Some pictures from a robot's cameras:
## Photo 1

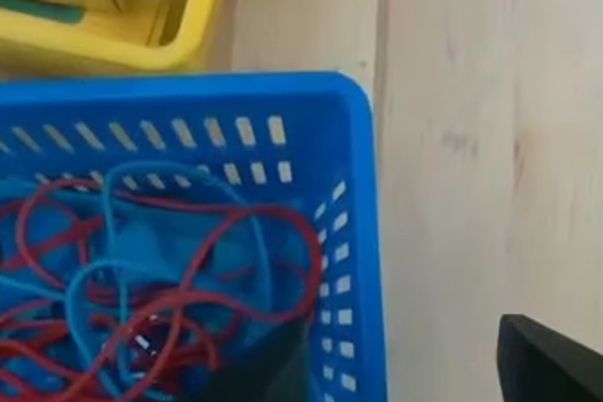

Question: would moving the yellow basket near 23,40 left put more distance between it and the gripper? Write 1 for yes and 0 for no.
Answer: 1

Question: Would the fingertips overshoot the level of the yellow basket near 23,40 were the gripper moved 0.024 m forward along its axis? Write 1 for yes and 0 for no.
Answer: 0

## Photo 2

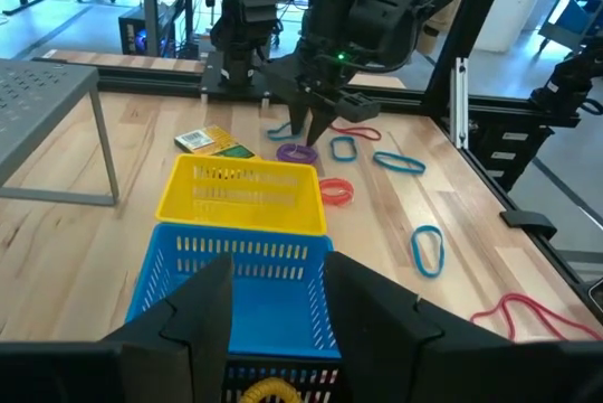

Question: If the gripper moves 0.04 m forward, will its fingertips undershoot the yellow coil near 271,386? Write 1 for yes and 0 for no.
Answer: 1

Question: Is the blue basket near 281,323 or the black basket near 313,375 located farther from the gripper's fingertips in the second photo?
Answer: the blue basket

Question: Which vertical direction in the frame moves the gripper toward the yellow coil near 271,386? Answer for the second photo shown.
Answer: down

